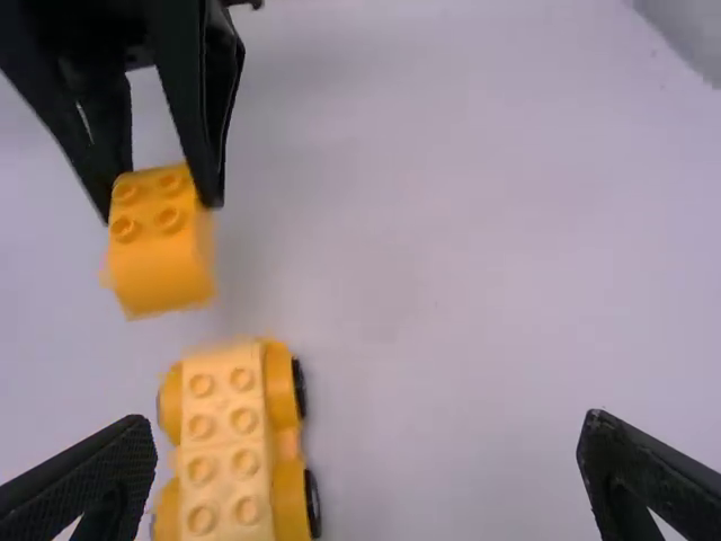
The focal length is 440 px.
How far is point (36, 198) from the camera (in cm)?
27.0
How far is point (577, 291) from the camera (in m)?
0.242
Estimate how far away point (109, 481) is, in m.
0.080
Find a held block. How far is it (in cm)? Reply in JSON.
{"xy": [167, 241], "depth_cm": 15.2}
